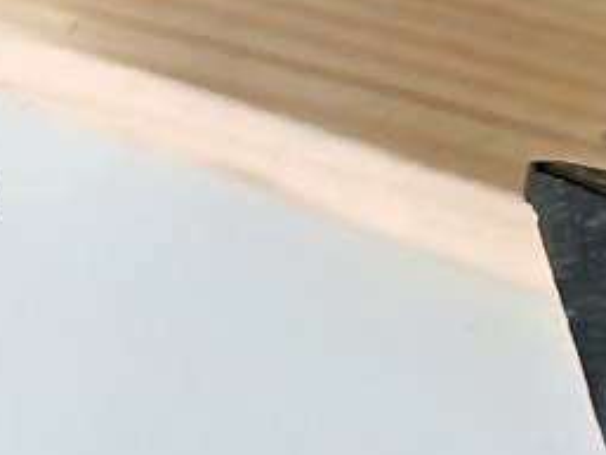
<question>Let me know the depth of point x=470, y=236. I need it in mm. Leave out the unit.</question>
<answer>140</answer>
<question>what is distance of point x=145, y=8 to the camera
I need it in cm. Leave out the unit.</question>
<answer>14.4</answer>
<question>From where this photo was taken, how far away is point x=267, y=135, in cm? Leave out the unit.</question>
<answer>13.8</answer>
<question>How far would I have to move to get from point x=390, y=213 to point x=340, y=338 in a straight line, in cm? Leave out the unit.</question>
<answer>2.6</answer>
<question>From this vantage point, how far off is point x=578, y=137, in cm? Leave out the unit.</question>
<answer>13.7</answer>
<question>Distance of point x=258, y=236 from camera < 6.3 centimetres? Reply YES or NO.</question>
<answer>NO.</answer>
